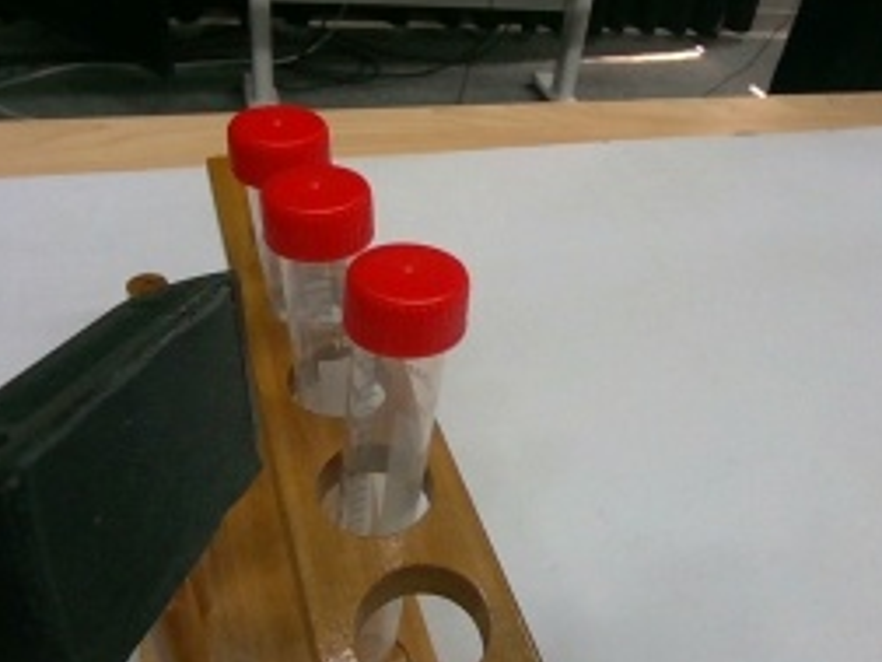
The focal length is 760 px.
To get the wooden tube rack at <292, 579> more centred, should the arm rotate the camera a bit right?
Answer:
no
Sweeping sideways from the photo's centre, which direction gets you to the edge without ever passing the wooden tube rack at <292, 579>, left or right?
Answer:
right
